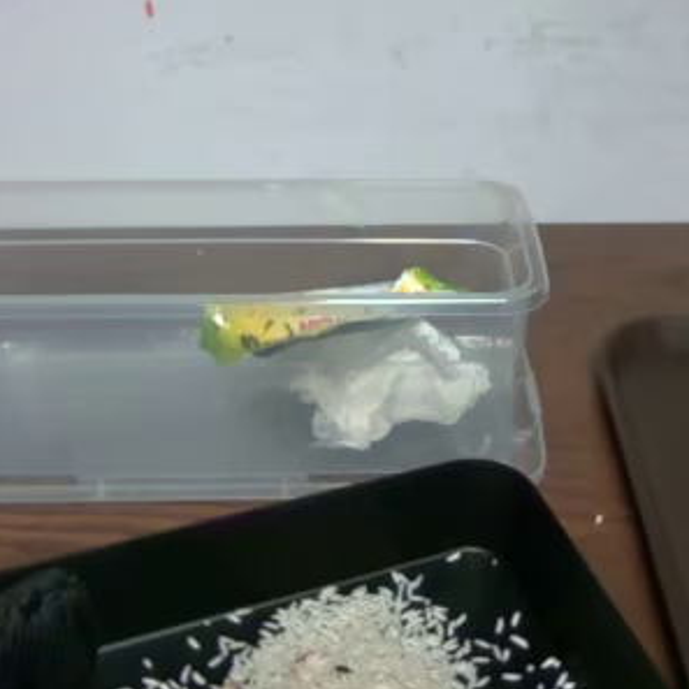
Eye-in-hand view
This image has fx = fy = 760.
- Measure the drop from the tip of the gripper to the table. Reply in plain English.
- The tool tip's height over the table is 7 in.
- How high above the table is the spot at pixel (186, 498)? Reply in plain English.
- Measured up from the table, the spot at pixel (186, 498) is at 0 in.
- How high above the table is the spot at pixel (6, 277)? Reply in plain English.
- Relative to the table, the height of the spot at pixel (6, 277) is 2 in.
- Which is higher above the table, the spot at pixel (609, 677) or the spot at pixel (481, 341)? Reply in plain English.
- The one that's higher is the spot at pixel (481, 341).
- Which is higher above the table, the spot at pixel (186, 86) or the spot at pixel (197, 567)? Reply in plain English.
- Of the spot at pixel (186, 86) and the spot at pixel (197, 567), the spot at pixel (186, 86) is higher.
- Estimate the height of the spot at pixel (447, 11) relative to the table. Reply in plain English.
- Relative to the table, the height of the spot at pixel (447, 11) is 6 in.
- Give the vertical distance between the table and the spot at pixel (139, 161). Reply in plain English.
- The spot at pixel (139, 161) is 2 in above the table.
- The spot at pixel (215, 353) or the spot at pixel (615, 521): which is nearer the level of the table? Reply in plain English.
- The one that's lower is the spot at pixel (615, 521).
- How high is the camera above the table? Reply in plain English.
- The camera is 10 in above the table.
